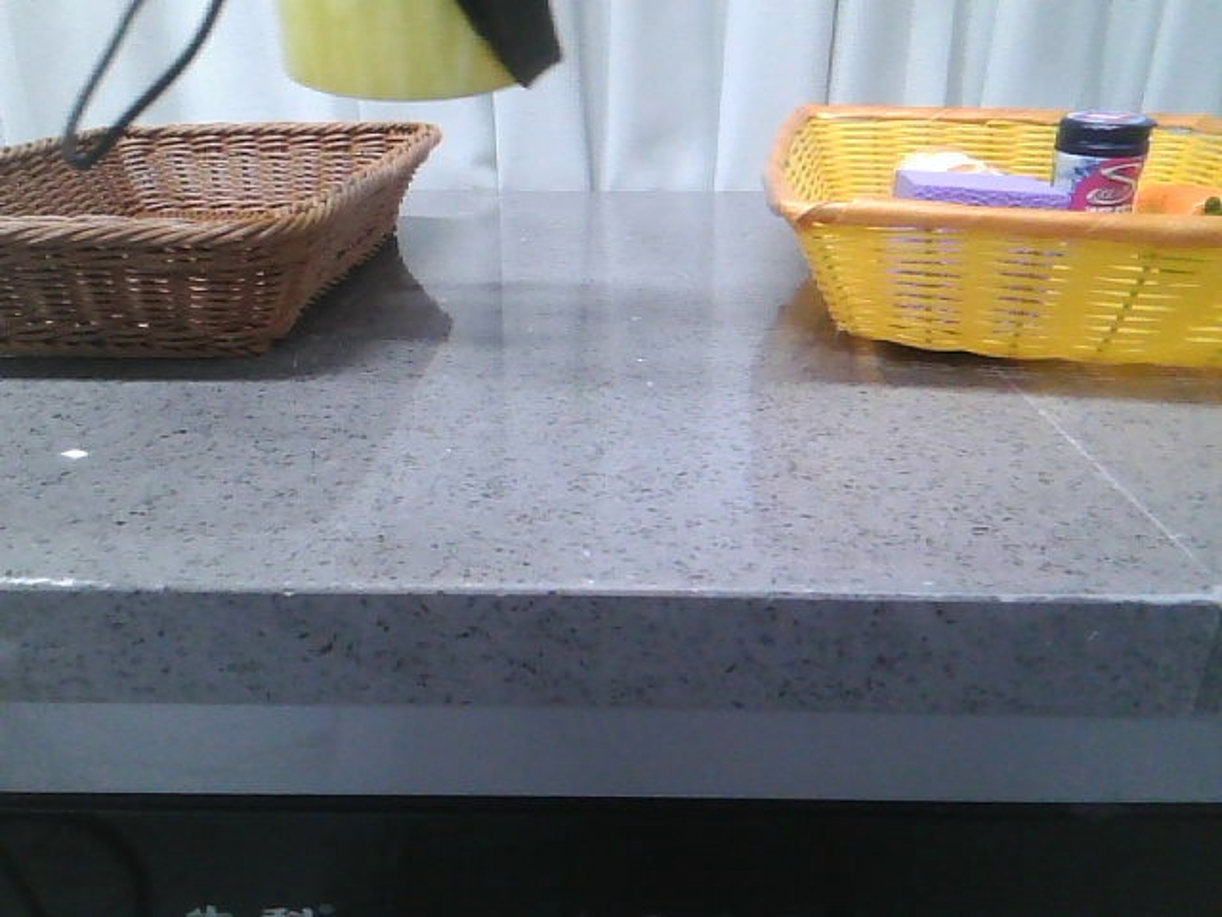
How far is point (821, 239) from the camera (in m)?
0.357
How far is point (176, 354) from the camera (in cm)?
40.9
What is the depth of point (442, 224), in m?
0.849
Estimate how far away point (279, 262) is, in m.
0.381
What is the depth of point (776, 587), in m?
0.250
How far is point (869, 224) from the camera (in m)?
0.343
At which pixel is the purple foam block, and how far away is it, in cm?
(932, 188), 38.7 cm
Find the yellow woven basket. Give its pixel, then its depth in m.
(1058, 285), 0.353 m
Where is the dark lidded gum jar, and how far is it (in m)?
(1098, 159), 0.523 m
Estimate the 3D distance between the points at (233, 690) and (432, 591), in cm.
6.7
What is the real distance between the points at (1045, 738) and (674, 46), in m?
0.676
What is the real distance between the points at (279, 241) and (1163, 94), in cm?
76.3
